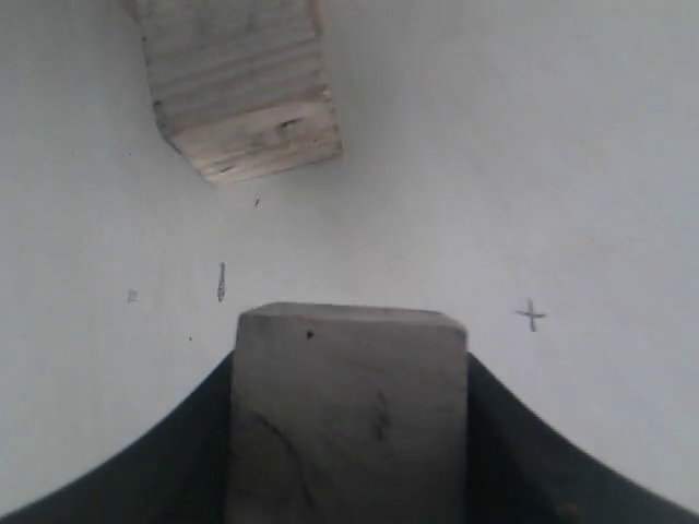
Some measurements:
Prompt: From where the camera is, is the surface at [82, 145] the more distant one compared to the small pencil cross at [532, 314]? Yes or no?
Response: yes

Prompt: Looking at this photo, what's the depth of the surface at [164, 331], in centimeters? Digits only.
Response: 20.1

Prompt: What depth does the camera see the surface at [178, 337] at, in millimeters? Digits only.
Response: 200

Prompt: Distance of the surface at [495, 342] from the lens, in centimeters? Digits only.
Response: 18.8

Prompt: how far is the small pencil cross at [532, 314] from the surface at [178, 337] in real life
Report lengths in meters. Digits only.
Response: 0.128

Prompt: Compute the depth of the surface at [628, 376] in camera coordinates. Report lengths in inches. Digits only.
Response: 7.1

